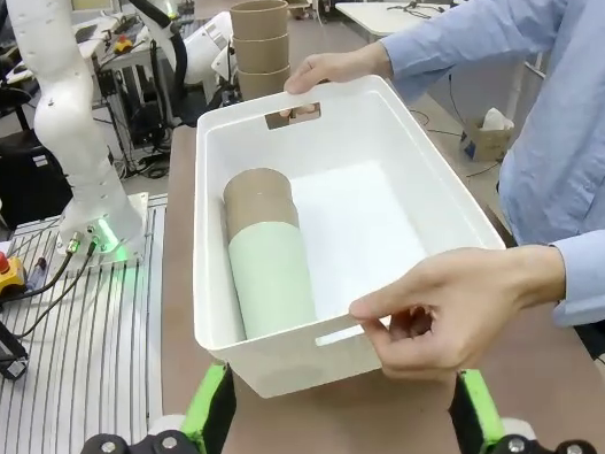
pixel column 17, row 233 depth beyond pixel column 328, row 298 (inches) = 20.7
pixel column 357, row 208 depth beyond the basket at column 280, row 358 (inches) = 7.7
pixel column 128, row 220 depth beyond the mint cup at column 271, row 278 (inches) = 20.0
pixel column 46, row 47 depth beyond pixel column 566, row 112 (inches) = 4.1
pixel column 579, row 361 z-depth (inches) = 18.7
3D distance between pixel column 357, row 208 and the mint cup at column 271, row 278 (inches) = 7.2
